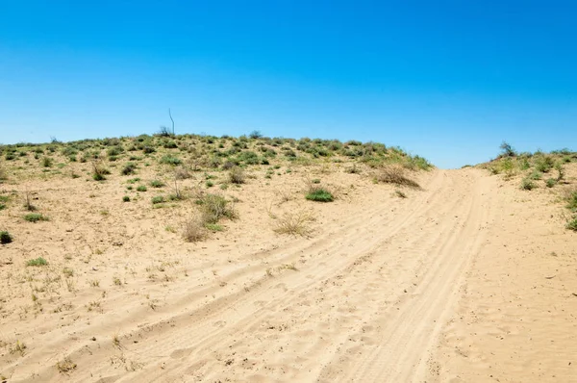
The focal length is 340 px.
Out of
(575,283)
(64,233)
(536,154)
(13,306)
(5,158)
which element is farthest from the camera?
(536,154)

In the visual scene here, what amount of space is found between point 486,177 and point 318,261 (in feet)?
63.7

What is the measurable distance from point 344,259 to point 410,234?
10.2 feet

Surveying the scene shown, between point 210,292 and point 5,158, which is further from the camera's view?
point 5,158

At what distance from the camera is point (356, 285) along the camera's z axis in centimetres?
681

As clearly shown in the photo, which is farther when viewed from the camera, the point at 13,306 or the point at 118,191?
the point at 118,191

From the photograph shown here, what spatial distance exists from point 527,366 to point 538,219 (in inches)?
322

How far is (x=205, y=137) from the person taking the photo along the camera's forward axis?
33.7 m

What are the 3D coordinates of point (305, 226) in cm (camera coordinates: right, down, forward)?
(52, 107, 1041)

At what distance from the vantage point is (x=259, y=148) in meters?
28.0

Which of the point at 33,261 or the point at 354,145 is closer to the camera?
the point at 33,261

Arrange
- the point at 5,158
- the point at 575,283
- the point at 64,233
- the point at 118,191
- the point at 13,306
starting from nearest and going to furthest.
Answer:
the point at 13,306, the point at 575,283, the point at 64,233, the point at 118,191, the point at 5,158

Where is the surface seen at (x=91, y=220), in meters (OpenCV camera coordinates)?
(-5.92, 0.88, 10.24)

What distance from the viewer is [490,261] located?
8.12 metres

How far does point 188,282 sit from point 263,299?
160 centimetres

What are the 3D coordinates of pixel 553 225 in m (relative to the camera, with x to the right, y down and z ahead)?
(7.94, 1.02, 10.20)

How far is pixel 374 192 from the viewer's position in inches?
606

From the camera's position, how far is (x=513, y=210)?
1266 centimetres

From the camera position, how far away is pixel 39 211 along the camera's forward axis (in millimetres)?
10797

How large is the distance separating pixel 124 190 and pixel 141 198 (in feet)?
6.45

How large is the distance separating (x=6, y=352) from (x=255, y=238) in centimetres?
576

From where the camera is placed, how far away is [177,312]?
5.65 metres

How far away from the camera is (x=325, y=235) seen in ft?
32.3
